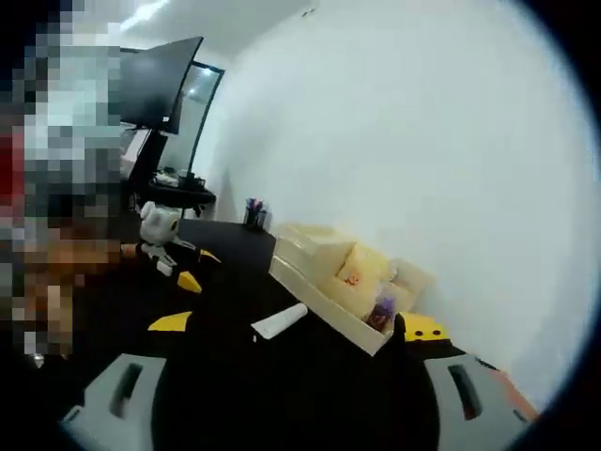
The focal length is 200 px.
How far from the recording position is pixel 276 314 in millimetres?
343

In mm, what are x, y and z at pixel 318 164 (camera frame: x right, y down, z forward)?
(72, -214, 690)

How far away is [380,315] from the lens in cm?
31.9

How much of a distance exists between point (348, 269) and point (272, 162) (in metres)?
0.633

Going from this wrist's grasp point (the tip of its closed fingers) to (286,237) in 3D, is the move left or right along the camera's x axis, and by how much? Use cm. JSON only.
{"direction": "left", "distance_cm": 4.0}

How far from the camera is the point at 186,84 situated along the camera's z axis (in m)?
1.753

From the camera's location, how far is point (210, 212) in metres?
1.463

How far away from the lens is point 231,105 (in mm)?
1423

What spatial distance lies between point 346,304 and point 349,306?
11 millimetres

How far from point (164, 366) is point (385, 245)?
0.537m

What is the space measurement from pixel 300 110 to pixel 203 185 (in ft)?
3.416

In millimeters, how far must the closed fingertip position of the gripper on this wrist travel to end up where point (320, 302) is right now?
287

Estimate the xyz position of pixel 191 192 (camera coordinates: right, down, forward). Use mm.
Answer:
(-804, -241, 1317)

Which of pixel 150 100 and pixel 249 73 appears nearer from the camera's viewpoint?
pixel 150 100

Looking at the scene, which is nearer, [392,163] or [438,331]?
[438,331]

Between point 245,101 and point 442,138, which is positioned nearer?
point 442,138

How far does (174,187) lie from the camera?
4.088 feet

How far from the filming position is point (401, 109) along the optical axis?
45.6 cm

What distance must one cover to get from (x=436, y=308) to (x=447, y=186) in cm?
30.6

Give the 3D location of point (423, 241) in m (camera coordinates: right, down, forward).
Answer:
(0.312, 0.044, 0.422)

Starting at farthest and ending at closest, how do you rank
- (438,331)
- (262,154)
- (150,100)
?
(262,154)
(150,100)
(438,331)

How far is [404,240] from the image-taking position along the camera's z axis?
463mm

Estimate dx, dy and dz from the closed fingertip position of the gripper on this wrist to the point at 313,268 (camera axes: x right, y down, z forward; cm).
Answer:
(2.0, 3.9, 29.4)

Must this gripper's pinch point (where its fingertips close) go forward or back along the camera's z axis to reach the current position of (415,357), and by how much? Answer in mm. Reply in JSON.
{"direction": "back", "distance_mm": 63}

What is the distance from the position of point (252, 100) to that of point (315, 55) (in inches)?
23.06

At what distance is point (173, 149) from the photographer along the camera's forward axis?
2001 mm

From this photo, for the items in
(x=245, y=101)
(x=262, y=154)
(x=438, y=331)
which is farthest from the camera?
(x=245, y=101)
